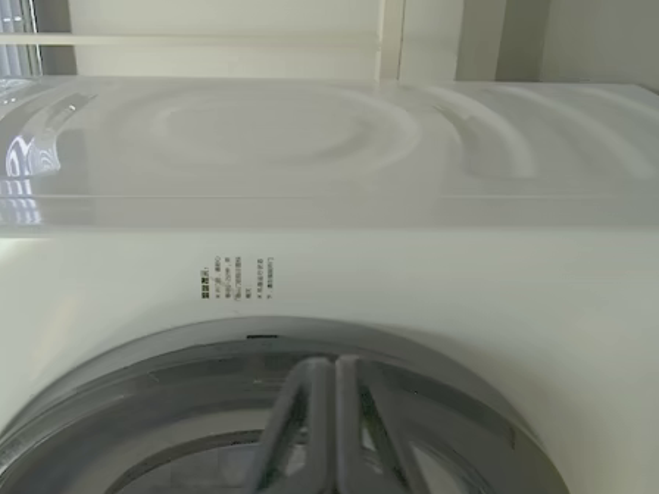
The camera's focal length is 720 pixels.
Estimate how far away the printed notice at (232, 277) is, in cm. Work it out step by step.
Actual span ≈ 4.6 cm
Edge pixels: (199, 277), (275, 277)
Span in the image = 275 - 199 = 76 px
Distance = focal length * actual span / span in the image = 720 * 4.6 / 76 = 43.6 cm
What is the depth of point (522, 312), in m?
0.462
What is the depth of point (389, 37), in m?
1.124
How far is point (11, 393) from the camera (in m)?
0.468
